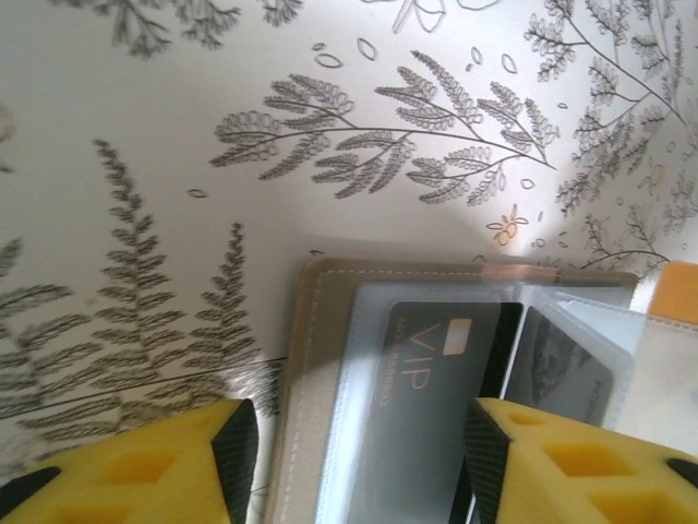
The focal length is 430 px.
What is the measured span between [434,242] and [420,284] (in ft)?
0.042

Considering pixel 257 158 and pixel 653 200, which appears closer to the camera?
pixel 257 158

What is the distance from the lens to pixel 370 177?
0.340ft

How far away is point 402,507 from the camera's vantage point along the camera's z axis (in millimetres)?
131

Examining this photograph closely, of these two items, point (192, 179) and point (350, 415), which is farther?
point (350, 415)

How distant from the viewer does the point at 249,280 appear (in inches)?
3.69

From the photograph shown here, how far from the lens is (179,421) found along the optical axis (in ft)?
0.258

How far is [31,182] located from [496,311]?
0.122 m

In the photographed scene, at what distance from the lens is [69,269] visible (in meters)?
0.075

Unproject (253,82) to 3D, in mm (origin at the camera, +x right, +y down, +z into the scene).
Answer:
(-20, -36, 84)

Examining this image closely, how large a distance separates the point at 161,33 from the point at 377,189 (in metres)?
0.055

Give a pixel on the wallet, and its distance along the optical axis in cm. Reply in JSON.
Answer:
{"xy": [311, 437], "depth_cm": 11.0}

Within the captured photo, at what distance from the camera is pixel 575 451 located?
6.9 centimetres

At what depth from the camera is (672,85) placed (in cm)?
16.8

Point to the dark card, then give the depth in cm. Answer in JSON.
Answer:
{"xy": [425, 404], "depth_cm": 12.4}

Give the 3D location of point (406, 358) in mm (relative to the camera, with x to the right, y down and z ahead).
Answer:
(15, 27, 118)

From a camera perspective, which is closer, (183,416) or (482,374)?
(183,416)

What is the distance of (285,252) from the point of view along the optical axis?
9.7cm

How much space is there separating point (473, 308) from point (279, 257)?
6.4 cm
